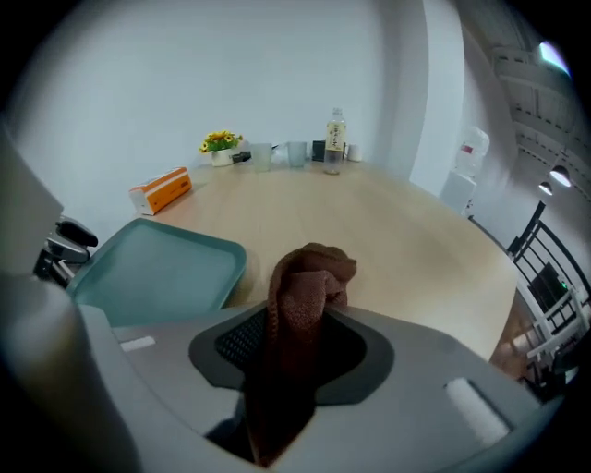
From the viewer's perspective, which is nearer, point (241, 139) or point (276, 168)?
point (276, 168)

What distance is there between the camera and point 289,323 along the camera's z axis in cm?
8.1

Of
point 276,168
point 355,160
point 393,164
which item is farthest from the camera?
point 393,164

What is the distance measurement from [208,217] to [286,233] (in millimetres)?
160

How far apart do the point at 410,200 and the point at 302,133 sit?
0.693m

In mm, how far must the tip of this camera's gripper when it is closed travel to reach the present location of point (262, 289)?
37

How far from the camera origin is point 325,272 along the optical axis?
0.099 meters

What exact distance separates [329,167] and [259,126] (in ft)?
1.728

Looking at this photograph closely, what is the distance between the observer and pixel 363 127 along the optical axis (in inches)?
28.78

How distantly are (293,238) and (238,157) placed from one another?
0.631m

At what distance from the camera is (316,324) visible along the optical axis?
8.0cm

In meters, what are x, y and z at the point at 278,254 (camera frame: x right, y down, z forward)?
(-0.021, 0.026, 0.171)

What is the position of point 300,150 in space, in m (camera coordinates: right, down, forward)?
(0.020, -0.322, 0.490)

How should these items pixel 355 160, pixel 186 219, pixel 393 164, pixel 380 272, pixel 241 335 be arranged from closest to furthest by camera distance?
pixel 241 335 → pixel 380 272 → pixel 186 219 → pixel 355 160 → pixel 393 164

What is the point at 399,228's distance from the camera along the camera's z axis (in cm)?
21.6

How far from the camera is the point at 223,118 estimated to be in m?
0.590

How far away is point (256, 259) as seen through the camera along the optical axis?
164mm

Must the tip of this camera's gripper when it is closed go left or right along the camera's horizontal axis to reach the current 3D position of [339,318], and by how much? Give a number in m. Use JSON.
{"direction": "right", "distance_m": 0.033}

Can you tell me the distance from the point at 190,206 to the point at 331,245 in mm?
319

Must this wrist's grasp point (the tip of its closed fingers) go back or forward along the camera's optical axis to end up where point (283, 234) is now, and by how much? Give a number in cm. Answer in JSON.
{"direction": "forward", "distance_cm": 9.6}

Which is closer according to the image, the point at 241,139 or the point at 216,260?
the point at 216,260

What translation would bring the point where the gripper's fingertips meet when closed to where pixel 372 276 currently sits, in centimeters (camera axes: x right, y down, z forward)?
(9.5, -0.4, 3.6)

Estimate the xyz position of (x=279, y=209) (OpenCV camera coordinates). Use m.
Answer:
(-0.030, -0.046, 0.260)

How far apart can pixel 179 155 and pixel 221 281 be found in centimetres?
97.1

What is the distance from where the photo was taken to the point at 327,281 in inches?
3.86

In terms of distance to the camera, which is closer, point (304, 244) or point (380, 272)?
point (380, 272)

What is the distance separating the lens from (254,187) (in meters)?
0.350
